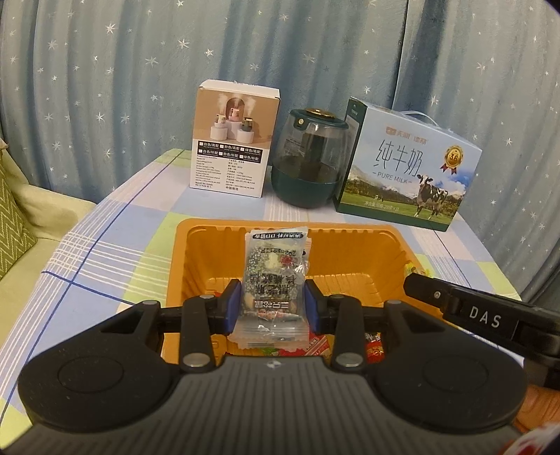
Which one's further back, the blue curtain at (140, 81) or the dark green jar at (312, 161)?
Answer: the blue curtain
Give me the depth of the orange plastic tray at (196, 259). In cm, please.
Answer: ~26.9 cm
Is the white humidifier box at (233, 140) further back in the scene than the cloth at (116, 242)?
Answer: yes
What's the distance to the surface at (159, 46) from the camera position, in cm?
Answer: ~50.3 cm
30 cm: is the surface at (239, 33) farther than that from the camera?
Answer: yes
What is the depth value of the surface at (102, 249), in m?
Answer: ~0.294 m
